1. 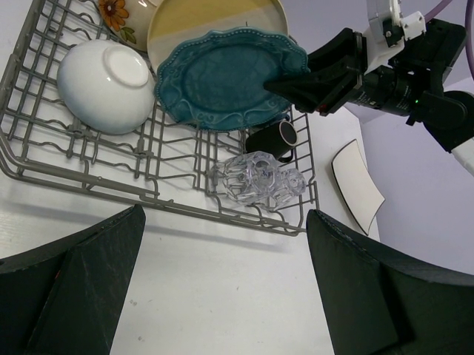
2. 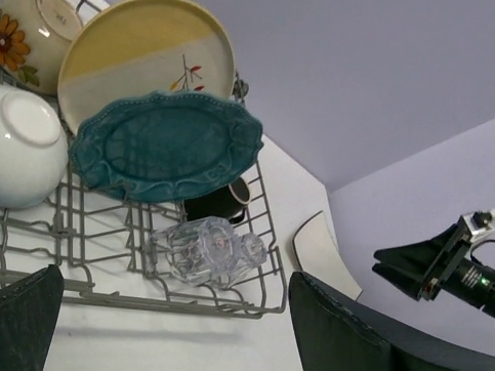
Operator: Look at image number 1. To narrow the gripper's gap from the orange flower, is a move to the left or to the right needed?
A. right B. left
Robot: B.
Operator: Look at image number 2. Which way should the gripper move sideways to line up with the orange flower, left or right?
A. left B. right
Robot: A.
